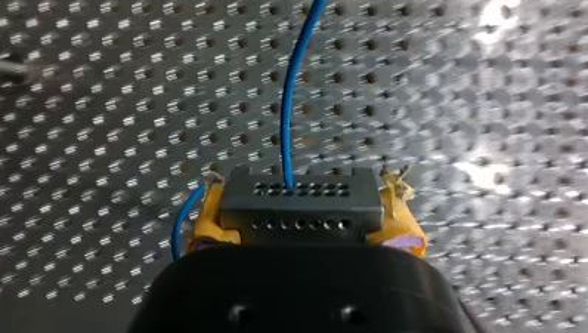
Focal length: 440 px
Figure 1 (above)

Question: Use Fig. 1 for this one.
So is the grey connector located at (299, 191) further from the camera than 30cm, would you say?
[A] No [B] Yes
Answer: [A]

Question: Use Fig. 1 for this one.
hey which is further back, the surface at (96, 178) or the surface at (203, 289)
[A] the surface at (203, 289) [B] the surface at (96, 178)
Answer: [B]

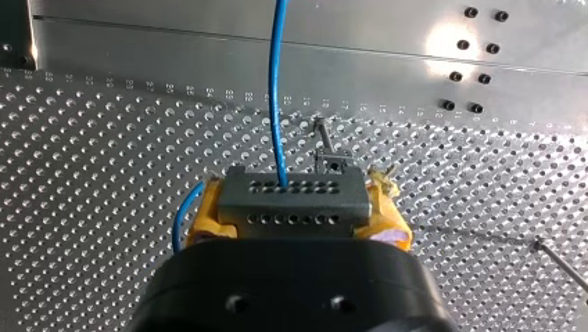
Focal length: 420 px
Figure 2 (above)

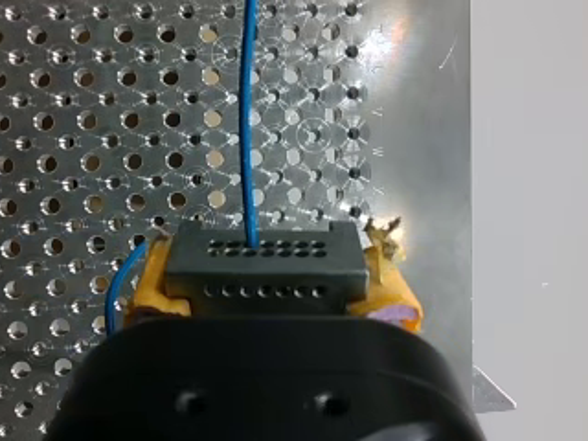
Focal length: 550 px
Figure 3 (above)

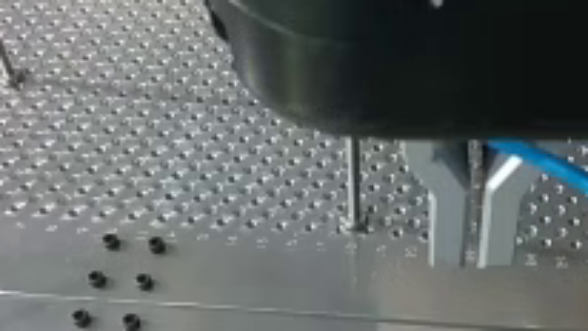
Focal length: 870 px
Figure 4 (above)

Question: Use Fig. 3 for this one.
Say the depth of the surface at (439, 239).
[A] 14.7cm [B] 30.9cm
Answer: [B]

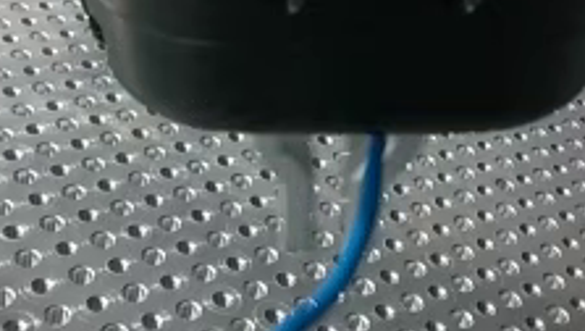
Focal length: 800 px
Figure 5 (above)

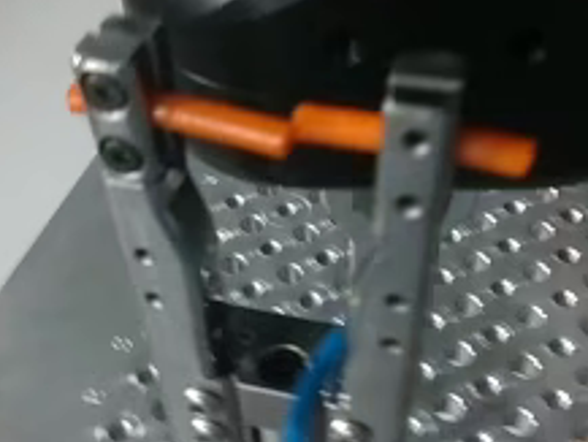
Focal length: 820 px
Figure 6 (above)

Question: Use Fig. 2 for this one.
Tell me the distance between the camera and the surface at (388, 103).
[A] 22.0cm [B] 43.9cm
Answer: [B]

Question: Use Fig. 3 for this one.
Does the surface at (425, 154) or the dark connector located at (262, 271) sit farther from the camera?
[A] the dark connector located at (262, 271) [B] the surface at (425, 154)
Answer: [B]

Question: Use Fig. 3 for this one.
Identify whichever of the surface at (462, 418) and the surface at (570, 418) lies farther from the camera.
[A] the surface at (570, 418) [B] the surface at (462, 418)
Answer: [A]

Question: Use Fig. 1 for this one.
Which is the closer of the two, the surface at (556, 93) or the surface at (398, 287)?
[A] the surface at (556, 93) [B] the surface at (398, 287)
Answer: [B]

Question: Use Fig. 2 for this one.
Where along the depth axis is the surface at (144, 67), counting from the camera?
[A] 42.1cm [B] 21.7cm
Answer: [A]

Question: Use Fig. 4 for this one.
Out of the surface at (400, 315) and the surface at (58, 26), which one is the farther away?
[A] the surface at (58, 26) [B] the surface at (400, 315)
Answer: [A]

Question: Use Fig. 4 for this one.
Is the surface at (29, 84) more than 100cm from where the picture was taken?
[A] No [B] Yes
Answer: [A]

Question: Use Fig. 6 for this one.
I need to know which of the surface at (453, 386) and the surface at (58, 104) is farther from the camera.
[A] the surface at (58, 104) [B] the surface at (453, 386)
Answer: [A]

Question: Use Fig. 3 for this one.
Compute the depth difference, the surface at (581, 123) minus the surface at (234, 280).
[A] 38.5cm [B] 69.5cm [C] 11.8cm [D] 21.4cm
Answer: [D]

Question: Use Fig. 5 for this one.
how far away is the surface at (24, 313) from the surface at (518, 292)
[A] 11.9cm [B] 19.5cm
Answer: [B]

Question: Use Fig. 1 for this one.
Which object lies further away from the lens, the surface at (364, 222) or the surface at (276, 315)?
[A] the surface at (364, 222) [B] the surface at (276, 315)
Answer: [A]

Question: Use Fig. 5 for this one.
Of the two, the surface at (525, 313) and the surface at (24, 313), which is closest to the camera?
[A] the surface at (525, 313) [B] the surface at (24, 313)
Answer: [B]

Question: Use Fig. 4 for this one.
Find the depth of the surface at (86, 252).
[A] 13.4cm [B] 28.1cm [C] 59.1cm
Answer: [C]

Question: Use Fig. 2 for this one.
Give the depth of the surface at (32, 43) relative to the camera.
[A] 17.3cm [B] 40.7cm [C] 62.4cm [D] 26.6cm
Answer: [B]

